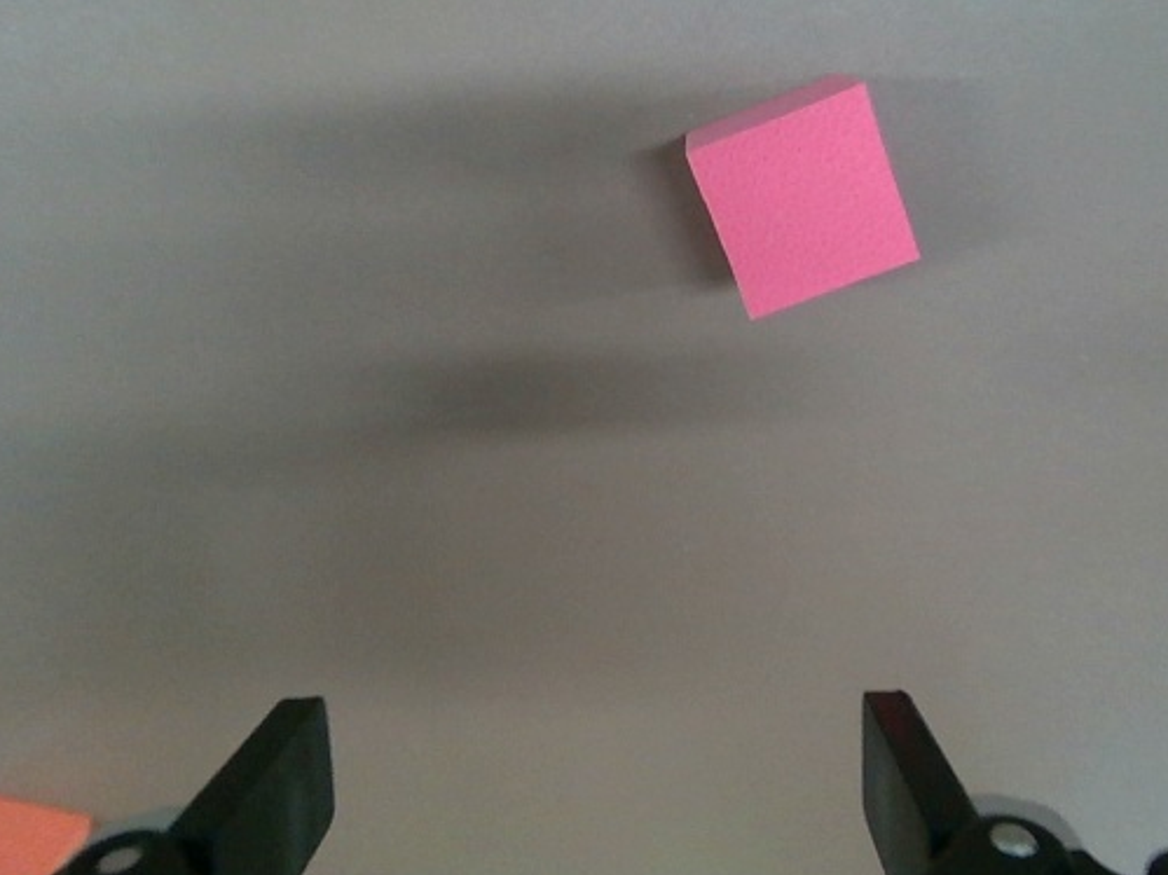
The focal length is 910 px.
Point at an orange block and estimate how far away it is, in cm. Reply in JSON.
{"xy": [5, 841], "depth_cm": 46.6}
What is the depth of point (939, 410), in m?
0.38
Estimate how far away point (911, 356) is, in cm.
36.9
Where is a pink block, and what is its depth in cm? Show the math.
Location: (797, 178)
Edge pixels: (715, 226), (888, 162)
Apparent size = sqrt((888 - 715)**2 + (226 - 162)**2) = 184 px
True size ~ 5.9 cm
Depth = focal length * true size / apparent size = 910 * 5.9 / 184 = 29.2 cm
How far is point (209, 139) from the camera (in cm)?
34.7
